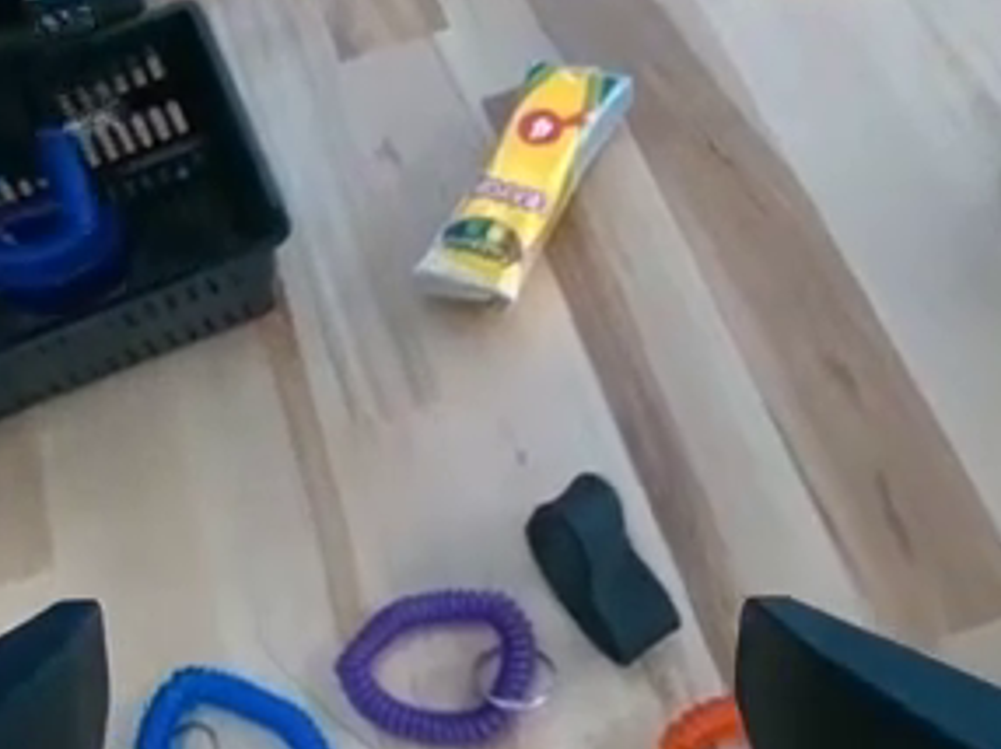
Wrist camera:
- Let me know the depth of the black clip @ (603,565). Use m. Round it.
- about 0.30 m
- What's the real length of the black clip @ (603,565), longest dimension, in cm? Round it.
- about 5 cm
